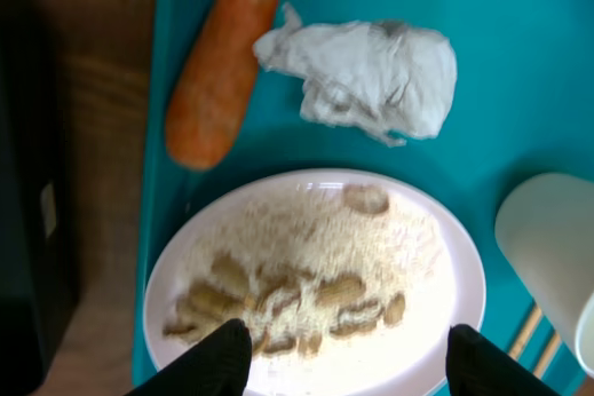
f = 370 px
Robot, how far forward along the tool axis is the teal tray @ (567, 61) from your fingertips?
Approx. 12.5 cm.
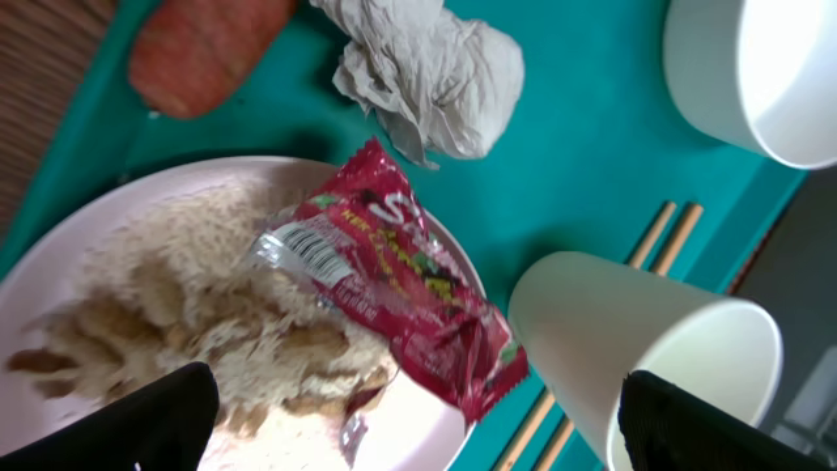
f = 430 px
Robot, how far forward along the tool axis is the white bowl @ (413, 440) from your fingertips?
Approx. 7.1 cm.
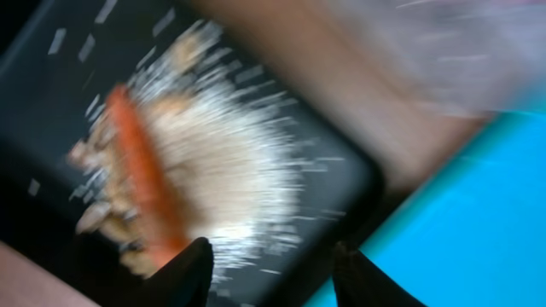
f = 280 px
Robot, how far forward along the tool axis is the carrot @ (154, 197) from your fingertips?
Approx. 8.3 cm.
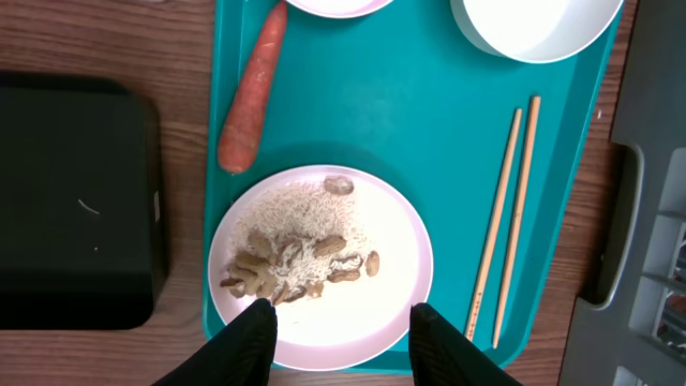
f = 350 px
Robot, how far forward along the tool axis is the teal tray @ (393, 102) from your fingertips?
Approx. 21.4 cm.
